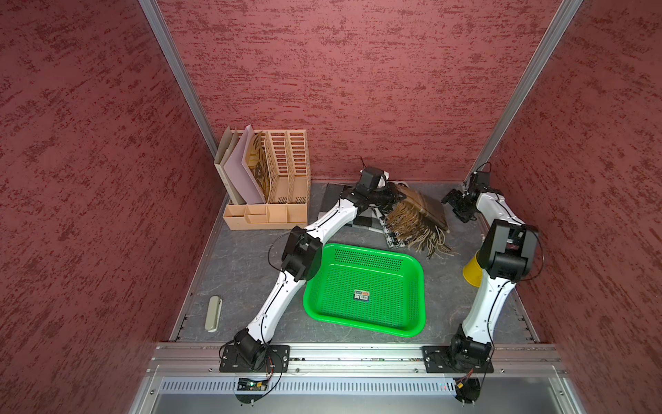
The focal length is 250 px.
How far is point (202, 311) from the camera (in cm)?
83.9
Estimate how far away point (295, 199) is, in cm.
115.4
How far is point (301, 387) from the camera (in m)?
0.714
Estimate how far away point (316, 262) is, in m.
0.647
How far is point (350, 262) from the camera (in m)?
0.934
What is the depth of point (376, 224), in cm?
104.7
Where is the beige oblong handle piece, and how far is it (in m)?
(213, 311), 0.811 m
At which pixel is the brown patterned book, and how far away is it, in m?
(260, 160), 1.062 m
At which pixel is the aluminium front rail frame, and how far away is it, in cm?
(525, 378), 77.3 cm
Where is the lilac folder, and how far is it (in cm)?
(237, 174), 92.2 cm
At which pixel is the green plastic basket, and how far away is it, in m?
(379, 291), 0.886 m
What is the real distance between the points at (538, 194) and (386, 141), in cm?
58.0
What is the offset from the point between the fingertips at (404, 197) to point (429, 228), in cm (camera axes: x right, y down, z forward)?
9.9, 12.1, 2.0
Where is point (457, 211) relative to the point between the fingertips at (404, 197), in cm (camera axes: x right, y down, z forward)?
19.9, 5.5, 0.4
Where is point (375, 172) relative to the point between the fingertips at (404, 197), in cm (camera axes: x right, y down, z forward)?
-13.3, -7.2, -15.6
